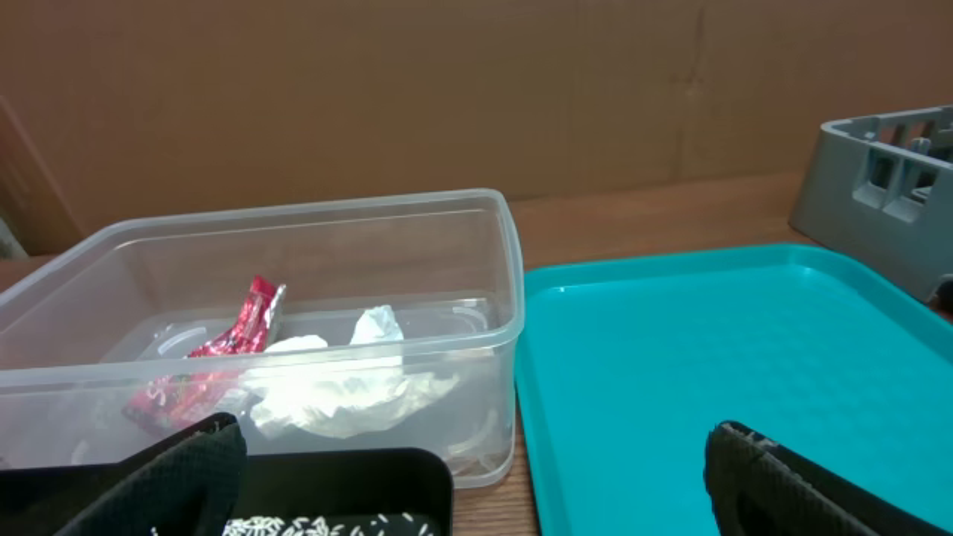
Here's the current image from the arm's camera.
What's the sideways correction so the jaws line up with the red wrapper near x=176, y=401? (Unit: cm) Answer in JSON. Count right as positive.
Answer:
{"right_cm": -14.8}
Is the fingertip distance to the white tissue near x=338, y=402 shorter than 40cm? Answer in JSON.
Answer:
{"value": true}
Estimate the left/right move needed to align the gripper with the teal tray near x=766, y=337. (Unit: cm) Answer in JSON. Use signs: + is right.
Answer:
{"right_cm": 21.5}
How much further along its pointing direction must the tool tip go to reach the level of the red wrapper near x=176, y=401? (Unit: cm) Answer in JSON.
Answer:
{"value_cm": 11.2}
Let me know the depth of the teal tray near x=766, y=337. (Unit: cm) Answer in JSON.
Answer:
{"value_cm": 35.7}
